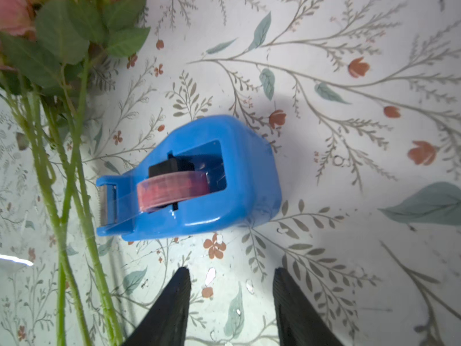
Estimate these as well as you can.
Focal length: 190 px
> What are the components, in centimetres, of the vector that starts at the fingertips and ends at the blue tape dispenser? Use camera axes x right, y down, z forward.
(-1.5, -4.3, 0.9)
